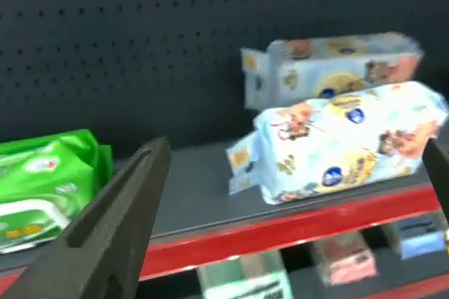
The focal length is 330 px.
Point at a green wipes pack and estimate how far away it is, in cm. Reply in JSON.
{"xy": [27, 181], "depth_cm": 29.0}
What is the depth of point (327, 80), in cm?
44.7
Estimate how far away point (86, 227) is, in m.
0.09
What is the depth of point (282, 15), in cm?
51.6
